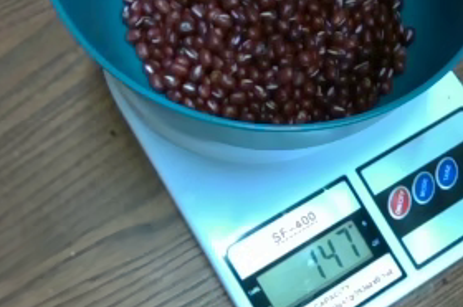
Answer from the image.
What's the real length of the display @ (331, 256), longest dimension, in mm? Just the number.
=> 51
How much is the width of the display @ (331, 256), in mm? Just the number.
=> 20
